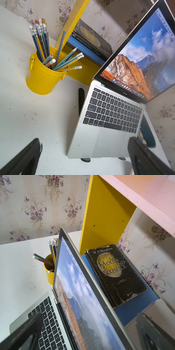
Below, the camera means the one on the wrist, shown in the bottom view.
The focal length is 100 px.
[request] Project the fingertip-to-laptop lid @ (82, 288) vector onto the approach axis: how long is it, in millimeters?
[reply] 48
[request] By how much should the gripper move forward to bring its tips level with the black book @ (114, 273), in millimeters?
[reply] 242
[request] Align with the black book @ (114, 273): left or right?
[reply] right
